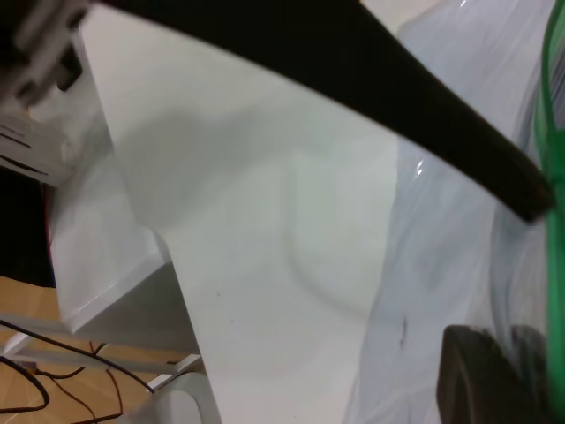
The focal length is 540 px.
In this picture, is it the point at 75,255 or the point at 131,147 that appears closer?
the point at 131,147

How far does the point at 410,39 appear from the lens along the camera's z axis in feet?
1.295

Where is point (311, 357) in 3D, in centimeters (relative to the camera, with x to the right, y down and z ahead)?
(2.3, 9.6, 36.5)

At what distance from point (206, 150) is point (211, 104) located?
0.047 meters

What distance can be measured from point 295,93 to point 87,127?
90.1 cm

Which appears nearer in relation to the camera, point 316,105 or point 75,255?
point 316,105

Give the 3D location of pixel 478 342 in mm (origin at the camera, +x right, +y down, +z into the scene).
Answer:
(42, 26, 113)

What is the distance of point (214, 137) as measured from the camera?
1.581ft

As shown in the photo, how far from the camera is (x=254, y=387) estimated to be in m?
0.383

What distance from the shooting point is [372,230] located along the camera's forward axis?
0.367 metres

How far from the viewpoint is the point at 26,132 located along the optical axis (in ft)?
3.978

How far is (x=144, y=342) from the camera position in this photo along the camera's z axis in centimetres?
122.2

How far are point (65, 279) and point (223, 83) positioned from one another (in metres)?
0.736

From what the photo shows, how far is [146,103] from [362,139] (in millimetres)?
258

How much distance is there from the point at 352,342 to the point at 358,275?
44 mm

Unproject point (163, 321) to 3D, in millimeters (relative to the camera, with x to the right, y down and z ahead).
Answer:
(-245, 225, 1160)

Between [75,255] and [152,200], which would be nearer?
[152,200]

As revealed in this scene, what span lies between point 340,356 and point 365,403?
33 millimetres

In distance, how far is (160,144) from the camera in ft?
1.708

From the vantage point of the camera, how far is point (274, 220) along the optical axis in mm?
417

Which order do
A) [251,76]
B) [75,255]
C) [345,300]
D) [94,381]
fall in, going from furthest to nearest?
[94,381], [75,255], [251,76], [345,300]

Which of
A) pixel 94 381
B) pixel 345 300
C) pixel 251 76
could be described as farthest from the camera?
pixel 94 381

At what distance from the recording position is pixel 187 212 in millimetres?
472
